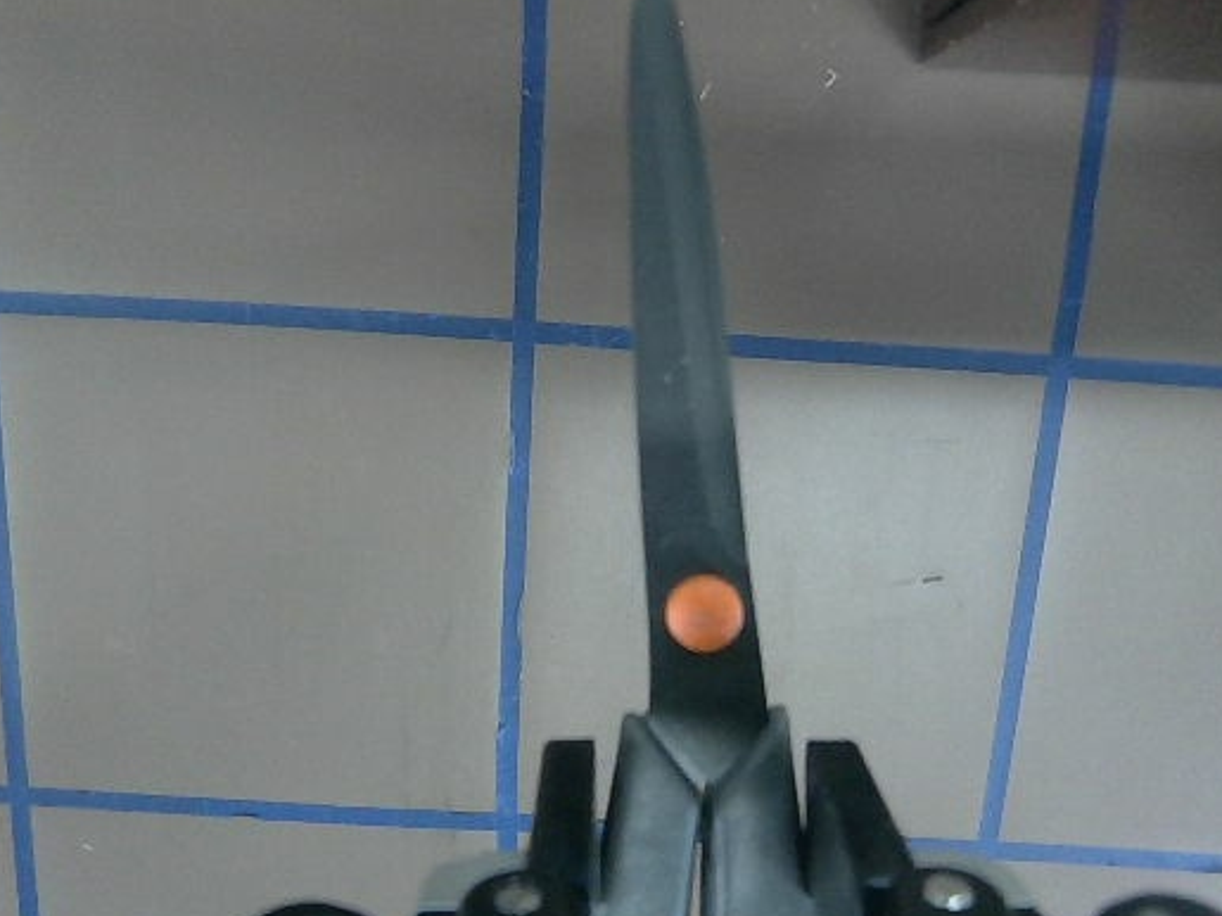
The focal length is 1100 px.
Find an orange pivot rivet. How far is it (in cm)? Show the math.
Location: (705, 606)
Opposite edges: (665, 614), (743, 614)
Span in the image = 743 − 665 = 78 px
True span ≈ 1.1 cm
Depth = focal length × true span / span in the image = 1100 × 1.1 / 78 = 15.5 cm
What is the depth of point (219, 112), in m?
0.466
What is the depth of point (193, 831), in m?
0.533
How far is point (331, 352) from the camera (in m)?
0.488
